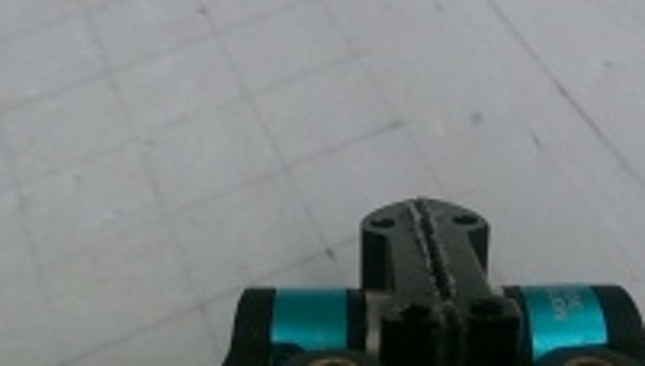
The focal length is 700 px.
Question: depth check: point column 550, row 8 beyond point column 49, row 284?
Answer: yes

Question: I'd like the distance from the camera to point column 1, row 152. Reply in plain English.
Answer: 0.137 m.

Question: camera distance: point column 235, row 62 less than point column 527, row 181?
Answer: no

Question: is point column 399, row 155 closer than 0.3 m to the camera
Answer: yes

Question: What depth would a depth sensor at the camera report for point column 110, row 213? Reply in plain English.
Answer: Around 0.127 m.

Question: How far is point column 235, row 62 to point column 49, row 284? Reply in plain English.
Answer: 0.057 m or so.

